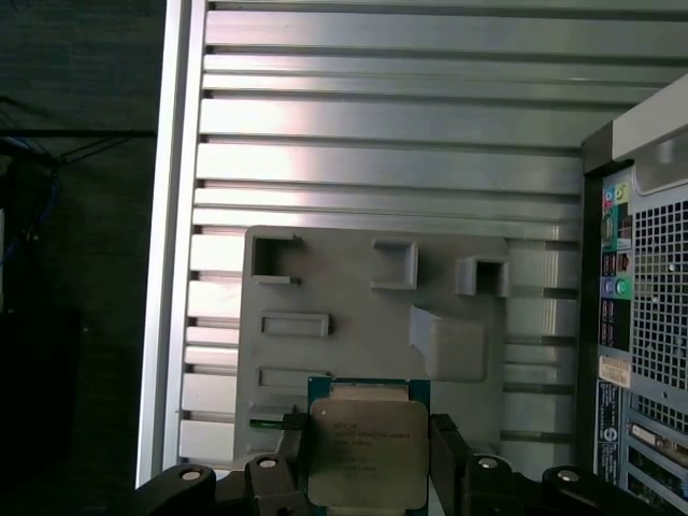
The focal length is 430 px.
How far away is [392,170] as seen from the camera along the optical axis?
0.362 meters

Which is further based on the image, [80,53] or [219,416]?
[80,53]

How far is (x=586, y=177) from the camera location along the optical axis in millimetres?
336

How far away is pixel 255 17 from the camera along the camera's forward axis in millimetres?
373

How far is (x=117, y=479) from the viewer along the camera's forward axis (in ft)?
3.926

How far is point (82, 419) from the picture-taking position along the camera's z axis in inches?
47.15

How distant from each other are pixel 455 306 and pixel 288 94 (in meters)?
0.230

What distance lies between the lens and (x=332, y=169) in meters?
0.364

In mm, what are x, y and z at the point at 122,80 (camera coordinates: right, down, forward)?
(-654, -543, 1256)

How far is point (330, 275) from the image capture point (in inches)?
13.95

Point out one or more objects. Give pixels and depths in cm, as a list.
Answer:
- slatted tabletop (388, 128): 36.3 cm
- cpu (367, 430): 15.1 cm
- grey fixture (356, 290): 35.3 cm

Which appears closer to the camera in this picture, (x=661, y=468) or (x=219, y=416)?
(x=661, y=468)

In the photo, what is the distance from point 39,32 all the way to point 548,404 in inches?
64.80

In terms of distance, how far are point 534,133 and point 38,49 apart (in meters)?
1.516

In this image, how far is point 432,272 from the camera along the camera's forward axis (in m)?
0.351

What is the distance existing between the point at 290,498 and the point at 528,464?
12.84 inches

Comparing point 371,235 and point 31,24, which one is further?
point 31,24

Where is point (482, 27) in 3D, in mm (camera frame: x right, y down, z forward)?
(120, -202, 363)
